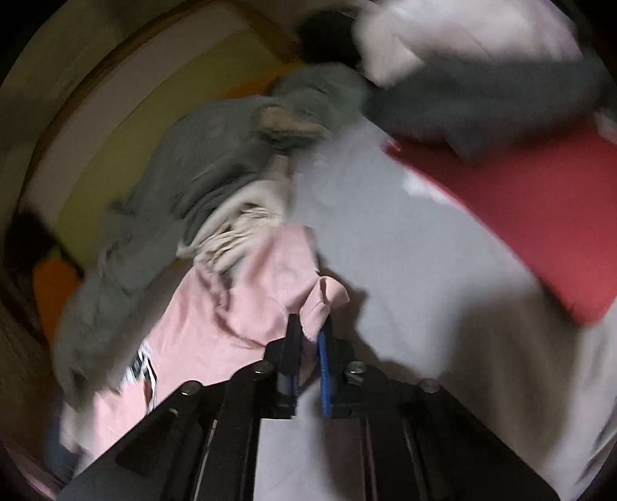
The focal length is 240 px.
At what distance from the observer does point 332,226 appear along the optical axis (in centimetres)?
18.5

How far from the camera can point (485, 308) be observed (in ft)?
0.273

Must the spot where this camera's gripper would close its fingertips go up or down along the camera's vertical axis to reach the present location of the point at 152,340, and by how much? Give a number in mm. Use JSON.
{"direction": "down", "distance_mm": 56}

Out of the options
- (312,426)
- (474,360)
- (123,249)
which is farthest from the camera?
(123,249)

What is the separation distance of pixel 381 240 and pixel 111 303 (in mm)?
741

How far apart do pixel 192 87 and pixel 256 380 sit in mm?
1206

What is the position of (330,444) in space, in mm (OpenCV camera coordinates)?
(10, 89, 88)

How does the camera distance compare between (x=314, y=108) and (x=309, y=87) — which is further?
(x=309, y=87)

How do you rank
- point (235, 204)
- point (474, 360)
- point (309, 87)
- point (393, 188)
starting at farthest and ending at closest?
point (309, 87)
point (235, 204)
point (393, 188)
point (474, 360)

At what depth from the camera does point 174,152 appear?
63.7 cm

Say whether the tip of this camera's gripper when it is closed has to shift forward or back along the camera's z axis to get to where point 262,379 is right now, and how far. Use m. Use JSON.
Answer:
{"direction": "back", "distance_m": 0.057}

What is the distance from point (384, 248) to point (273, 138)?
37.8 centimetres

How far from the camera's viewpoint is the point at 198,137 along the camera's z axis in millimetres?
581

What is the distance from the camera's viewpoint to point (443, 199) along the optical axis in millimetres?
131

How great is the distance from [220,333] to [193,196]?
184mm

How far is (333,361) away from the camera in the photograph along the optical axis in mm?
84

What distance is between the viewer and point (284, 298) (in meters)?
0.143

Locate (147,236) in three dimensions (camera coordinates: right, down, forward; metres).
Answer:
(-0.403, -0.058, 0.491)

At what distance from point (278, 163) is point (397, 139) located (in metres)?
0.173

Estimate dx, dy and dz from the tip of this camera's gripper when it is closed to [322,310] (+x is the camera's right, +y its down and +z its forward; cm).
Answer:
(0.5, -1.2, -1.8)

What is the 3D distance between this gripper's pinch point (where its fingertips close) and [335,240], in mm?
69

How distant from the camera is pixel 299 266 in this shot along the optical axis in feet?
0.503

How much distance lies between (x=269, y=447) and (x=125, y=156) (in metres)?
1.190

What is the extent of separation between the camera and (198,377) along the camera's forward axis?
0.153m

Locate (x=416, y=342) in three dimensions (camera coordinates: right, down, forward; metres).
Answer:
(0.050, 0.038, 0.097)

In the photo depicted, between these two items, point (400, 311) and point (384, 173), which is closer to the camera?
point (400, 311)
